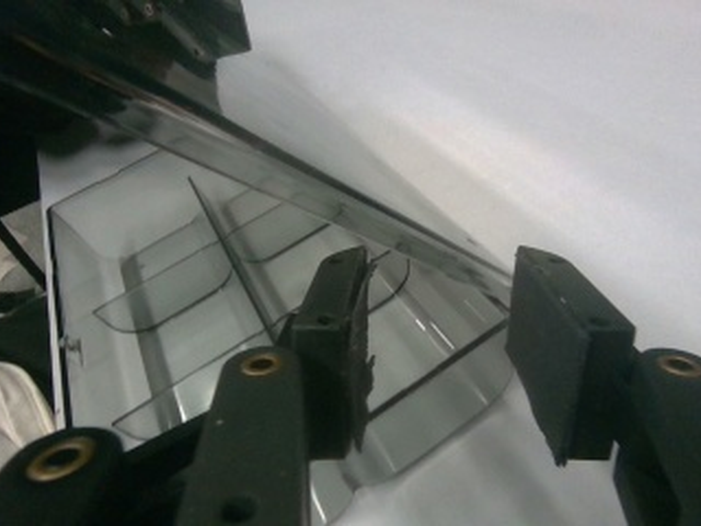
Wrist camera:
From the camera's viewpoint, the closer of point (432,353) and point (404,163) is point (432,353).
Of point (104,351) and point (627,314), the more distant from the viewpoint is point (104,351).
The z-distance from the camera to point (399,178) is 24.4 cm.
